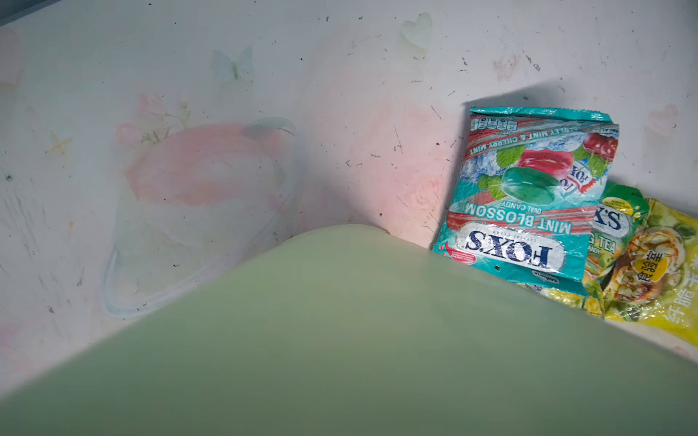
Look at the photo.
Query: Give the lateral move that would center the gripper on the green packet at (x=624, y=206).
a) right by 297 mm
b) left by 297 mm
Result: a)
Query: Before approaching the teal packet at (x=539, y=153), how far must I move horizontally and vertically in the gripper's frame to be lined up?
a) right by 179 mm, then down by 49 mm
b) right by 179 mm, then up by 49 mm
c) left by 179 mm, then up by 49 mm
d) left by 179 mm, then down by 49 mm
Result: b)
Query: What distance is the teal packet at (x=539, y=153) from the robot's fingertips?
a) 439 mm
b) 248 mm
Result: b)
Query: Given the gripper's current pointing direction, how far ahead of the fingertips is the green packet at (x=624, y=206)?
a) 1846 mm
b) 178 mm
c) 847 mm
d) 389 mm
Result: b)
